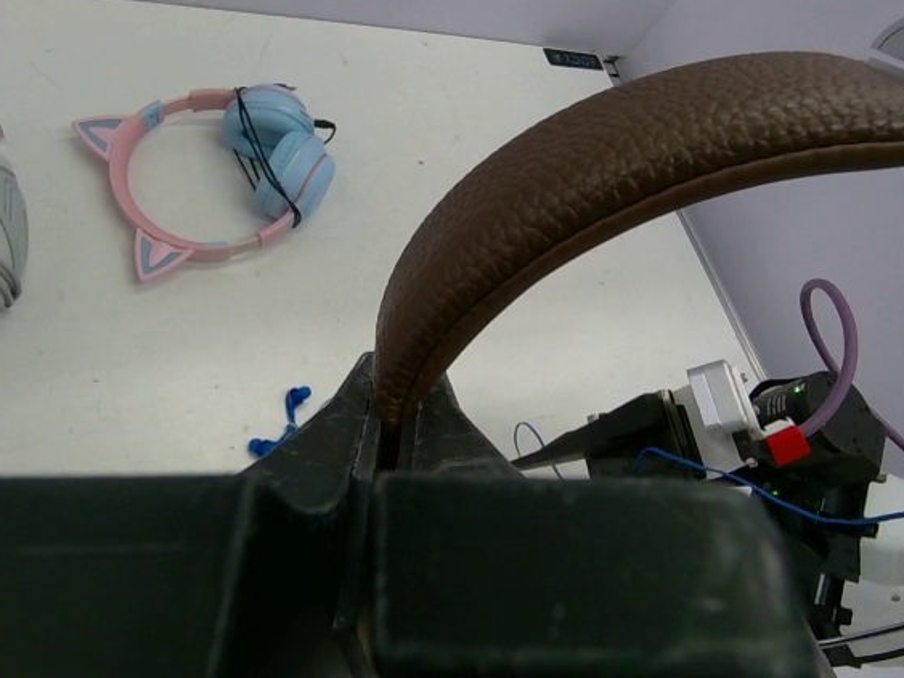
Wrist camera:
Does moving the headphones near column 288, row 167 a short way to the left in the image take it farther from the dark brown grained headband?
Yes
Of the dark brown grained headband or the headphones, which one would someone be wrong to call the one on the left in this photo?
The dark brown grained headband
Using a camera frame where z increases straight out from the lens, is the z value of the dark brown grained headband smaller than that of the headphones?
Yes
